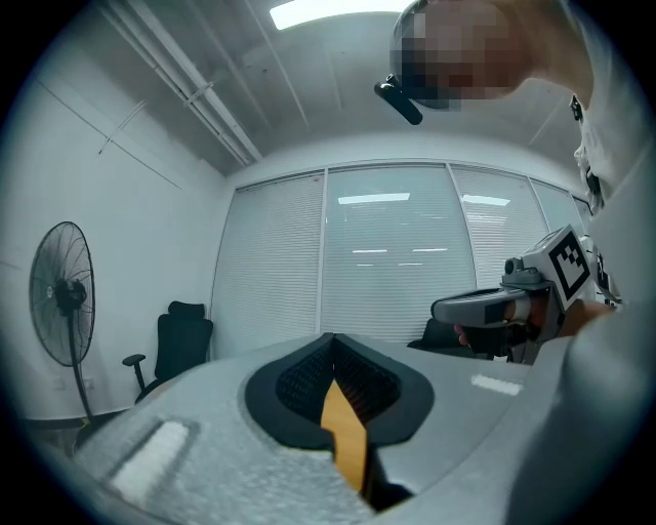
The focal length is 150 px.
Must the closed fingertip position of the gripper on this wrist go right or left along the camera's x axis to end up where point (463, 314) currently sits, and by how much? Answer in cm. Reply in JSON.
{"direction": "right", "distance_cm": 13.3}

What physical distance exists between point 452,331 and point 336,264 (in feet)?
2.845

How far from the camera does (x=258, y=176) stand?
1.513 meters

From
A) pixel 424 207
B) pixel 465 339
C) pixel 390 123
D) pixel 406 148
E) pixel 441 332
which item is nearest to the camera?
pixel 465 339

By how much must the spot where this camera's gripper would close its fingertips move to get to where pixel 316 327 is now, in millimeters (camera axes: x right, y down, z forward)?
(-99, 408, 895)

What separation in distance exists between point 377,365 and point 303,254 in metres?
1.135

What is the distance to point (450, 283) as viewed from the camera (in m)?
0.879

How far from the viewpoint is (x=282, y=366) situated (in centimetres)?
6.4

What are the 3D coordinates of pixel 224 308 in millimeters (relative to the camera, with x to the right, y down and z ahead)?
(-954, 439, 1225)

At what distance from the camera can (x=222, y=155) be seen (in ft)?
5.174

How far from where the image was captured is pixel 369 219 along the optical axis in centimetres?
111.6

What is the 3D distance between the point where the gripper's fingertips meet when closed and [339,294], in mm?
945

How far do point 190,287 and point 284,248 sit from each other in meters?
1.115

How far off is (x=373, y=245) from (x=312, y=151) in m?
1.207

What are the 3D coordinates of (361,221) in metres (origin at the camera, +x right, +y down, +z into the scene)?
(0.238, -0.286, 1.126)

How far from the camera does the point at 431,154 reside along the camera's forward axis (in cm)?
112.1

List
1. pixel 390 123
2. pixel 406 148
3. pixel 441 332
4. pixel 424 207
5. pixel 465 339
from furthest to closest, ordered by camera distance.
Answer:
pixel 390 123 > pixel 406 148 > pixel 424 207 > pixel 441 332 > pixel 465 339

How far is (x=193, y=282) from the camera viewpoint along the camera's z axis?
1.290 meters

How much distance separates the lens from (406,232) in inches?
40.57

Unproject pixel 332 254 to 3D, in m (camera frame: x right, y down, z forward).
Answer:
(0.022, -0.039, 1.115)

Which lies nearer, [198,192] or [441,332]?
[441,332]

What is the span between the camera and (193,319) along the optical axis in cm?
111.0

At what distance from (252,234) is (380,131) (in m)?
1.675

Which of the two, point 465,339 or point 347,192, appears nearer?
point 465,339

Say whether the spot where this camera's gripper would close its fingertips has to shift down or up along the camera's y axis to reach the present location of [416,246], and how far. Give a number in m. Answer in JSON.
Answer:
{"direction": "up", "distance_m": 0.148}

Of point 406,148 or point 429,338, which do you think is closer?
point 429,338

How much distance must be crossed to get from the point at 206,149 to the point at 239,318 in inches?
77.75
